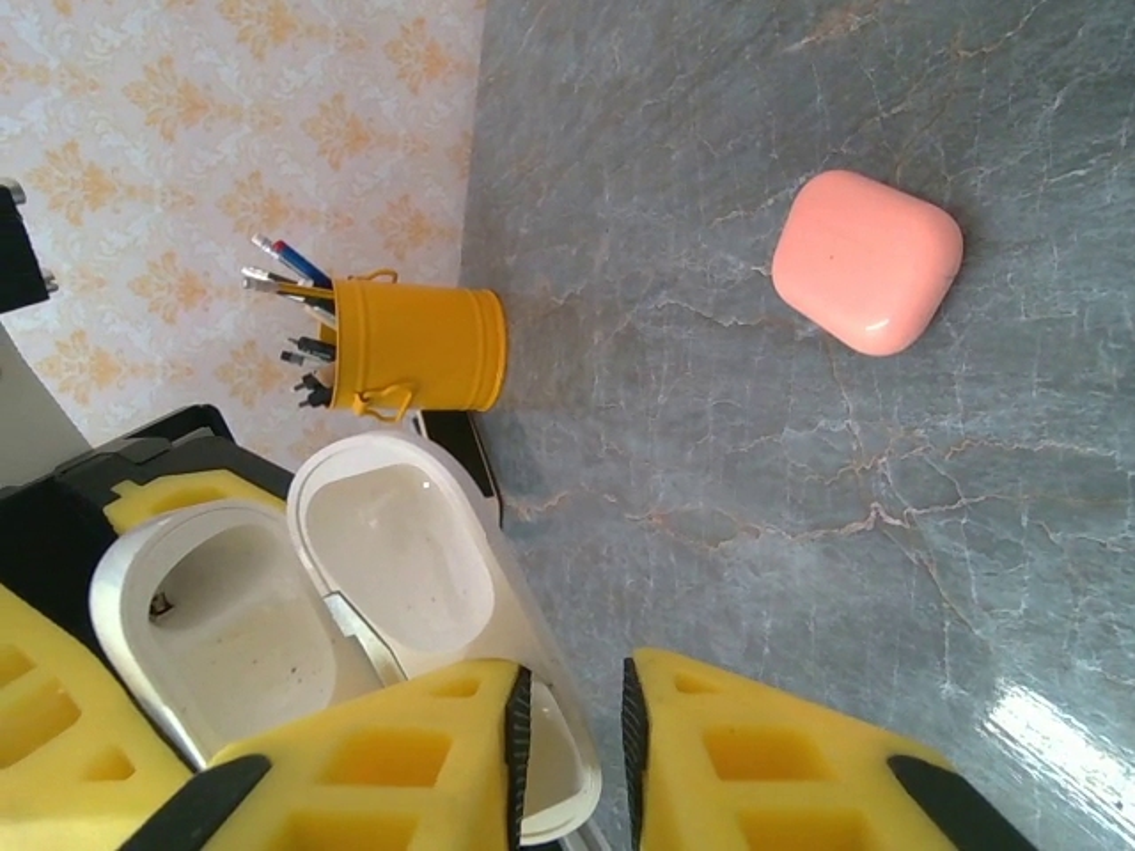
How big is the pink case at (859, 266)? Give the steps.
True span ≈ 4.3 cm
Endpoints: (828, 329), (898, 190)
Apparent span = sqrt((898 - 828)^2 + (329 - 190)^2) = 156 px
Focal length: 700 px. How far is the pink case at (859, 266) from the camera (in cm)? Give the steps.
Distance from the camera = focal length * true span / apparent span = 700 * 4.3 / 156 = 19.3 cm
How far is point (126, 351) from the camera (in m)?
0.566
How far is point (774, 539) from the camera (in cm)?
25.8
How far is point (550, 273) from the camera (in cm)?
42.8
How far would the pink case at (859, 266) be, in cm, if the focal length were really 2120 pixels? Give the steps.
Distance from the camera = focal length * true span / apparent span = 2120 * 4.3 / 156 = 58.4 cm
